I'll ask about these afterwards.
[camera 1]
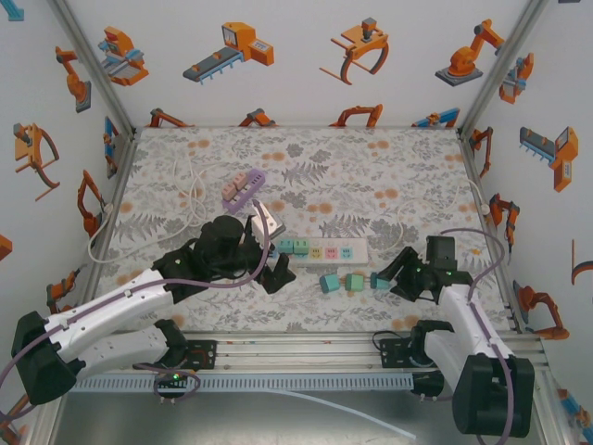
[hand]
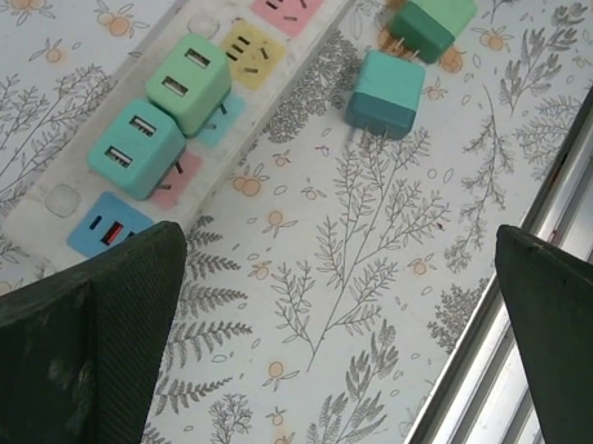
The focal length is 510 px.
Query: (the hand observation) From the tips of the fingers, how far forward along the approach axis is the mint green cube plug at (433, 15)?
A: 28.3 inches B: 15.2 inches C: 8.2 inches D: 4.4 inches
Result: C
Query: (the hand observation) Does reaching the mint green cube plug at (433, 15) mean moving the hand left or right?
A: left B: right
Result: B
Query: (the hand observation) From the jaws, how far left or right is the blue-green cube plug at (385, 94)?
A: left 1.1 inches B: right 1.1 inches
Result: B
